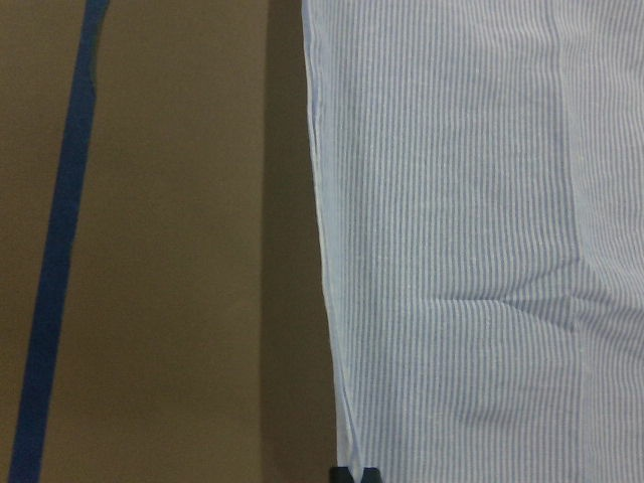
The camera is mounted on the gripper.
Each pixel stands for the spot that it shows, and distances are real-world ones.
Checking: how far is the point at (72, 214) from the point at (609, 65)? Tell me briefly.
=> About 255 millimeters, straight-line.
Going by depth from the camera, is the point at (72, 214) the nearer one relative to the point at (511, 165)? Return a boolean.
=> true
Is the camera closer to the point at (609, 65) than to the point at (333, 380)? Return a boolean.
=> false
